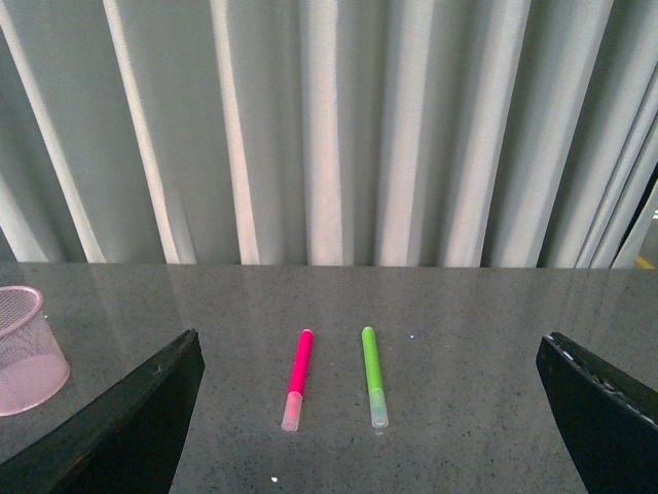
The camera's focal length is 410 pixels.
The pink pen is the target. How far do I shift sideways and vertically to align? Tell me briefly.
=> Shift it 4.0 cm left and 26.2 cm down.
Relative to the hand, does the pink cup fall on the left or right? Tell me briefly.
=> Easy: left.
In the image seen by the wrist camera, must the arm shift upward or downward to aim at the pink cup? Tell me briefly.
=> Nudge it down.
